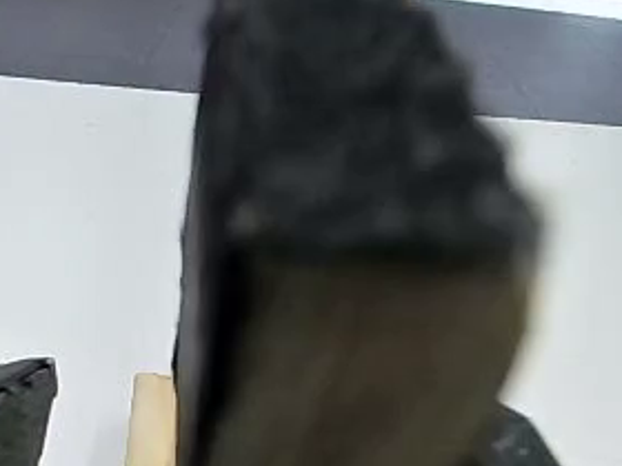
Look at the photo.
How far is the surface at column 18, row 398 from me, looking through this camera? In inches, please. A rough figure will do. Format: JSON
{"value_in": 3}
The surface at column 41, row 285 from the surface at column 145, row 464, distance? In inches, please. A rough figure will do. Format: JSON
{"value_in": 4}
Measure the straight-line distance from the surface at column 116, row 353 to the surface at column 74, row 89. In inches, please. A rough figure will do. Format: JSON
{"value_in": 10}
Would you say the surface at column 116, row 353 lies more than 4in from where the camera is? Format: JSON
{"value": true}
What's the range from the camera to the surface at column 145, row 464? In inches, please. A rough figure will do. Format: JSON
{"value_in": 6}
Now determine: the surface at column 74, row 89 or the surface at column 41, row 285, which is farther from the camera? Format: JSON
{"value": "surface at column 74, row 89"}
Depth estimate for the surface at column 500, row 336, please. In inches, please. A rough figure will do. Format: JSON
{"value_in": 2}
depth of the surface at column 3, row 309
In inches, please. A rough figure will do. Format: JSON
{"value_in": 9}
